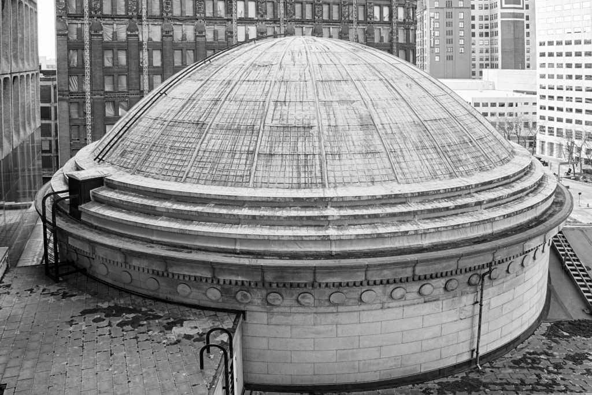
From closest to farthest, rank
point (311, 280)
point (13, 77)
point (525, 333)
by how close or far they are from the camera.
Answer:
point (311, 280) < point (525, 333) < point (13, 77)

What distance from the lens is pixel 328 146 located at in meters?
33.3

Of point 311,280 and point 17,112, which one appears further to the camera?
point 17,112

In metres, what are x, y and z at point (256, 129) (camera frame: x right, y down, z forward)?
(-1.84, -3.20, 33.94)

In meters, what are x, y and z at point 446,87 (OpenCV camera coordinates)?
(8.55, -6.25, 40.84)

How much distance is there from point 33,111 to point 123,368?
115 feet

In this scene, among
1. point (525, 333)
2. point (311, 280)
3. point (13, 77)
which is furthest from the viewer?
point (13, 77)

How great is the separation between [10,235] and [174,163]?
16.1 metres

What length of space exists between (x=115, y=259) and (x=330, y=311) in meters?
10.0

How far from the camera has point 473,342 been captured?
107ft

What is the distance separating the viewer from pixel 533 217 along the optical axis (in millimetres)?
34875

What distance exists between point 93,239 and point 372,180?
12.8 metres

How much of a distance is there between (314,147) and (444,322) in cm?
977

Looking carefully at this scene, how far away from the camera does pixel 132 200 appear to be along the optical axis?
33062 mm

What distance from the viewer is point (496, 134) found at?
40.3 metres

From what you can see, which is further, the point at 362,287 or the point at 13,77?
the point at 13,77

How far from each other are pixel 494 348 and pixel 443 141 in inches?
400

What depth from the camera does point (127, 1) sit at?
79.6 metres

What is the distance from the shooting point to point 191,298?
31.1 metres

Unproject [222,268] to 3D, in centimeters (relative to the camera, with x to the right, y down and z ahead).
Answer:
(-303, 296, 2981)

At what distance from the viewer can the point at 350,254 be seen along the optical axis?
30.1m

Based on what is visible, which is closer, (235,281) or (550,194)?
(235,281)

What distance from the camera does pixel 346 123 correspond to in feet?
112
